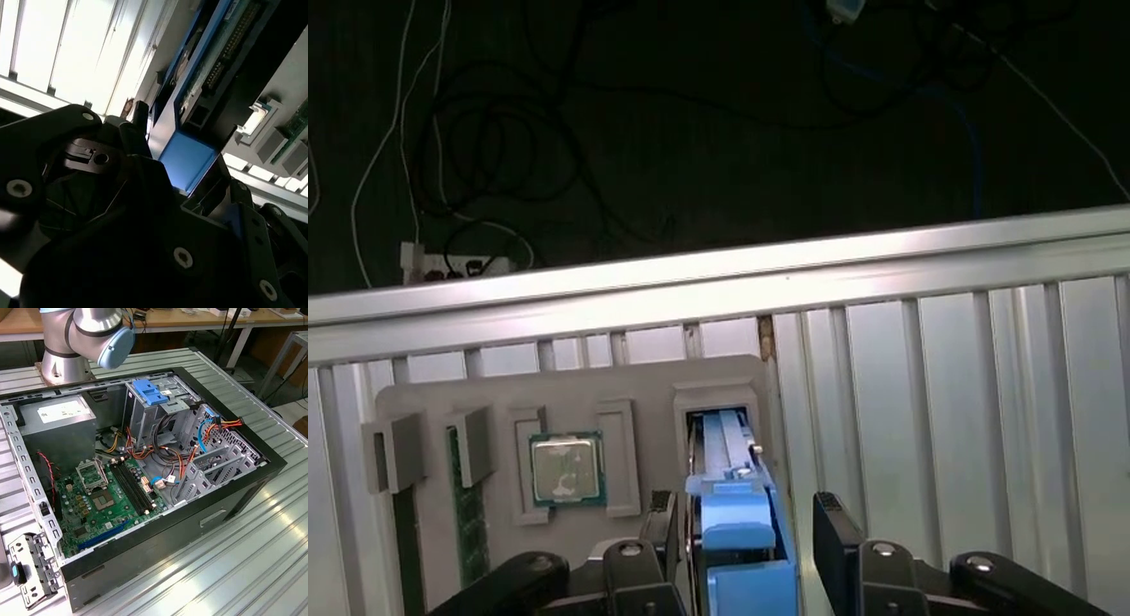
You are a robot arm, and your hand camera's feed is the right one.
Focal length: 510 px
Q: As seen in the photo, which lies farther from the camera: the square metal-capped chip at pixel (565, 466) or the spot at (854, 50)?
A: The spot at (854, 50).
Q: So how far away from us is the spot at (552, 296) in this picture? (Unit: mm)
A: 273 mm.
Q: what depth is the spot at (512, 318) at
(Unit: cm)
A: 27.3 cm.
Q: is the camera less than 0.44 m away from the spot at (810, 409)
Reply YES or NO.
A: YES.
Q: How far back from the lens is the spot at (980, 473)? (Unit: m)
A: 0.280 m.
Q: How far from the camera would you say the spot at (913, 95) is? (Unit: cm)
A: 110.1 cm.
